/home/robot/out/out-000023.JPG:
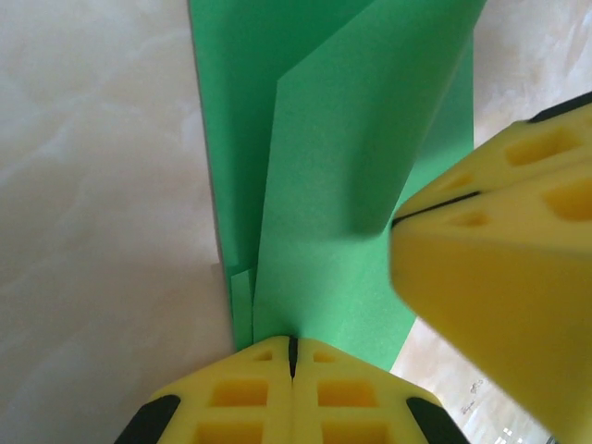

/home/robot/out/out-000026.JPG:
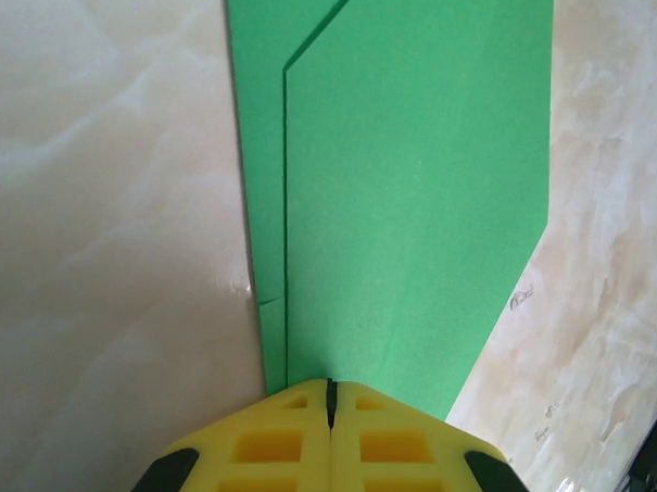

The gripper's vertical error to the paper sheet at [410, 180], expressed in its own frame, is 4 centimeters up.
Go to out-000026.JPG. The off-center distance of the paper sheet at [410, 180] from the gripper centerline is 2 centimeters right.
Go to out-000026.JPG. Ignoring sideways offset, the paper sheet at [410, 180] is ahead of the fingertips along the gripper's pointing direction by 2 centimeters.
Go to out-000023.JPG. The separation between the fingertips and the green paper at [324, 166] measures 5 centimeters.
